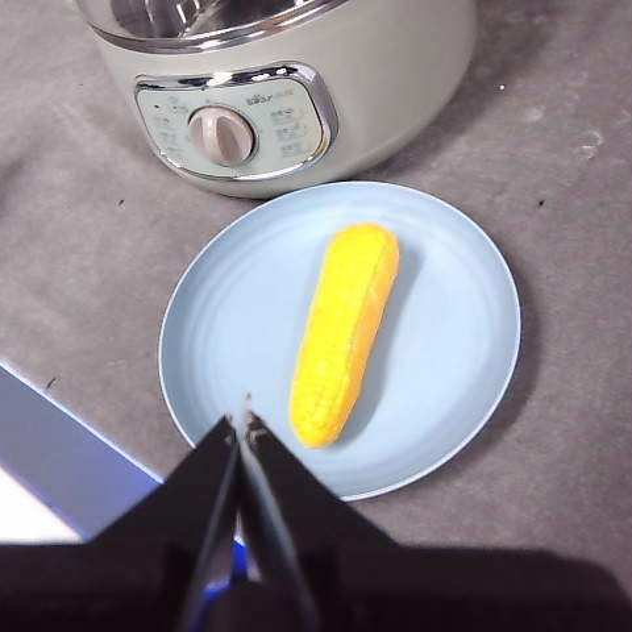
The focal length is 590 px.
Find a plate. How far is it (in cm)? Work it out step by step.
Position in the image: (439, 369)
Endpoints: (183, 274), (504, 388)
Size in the image = √((504 - 183)² + (388 - 274)²) = 341 px
Real size ≈ 20.0 cm
Depth = focal length × real size / size in the image = 590 × 20.0 / 341 = 34.6 cm
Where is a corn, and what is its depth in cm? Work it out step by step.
Position in the image: (357, 275)
Endpoints: (305, 444), (372, 224)
Size in the image = √((372 - 305)² + (444 - 224)²) = 230 px
Real size ≈ 13.0 cm
Depth = focal length × real size / size in the image = 590 × 13.0 / 230 = 33.3 cm
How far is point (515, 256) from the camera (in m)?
0.343
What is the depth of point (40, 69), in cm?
62.0
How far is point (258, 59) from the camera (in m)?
0.315
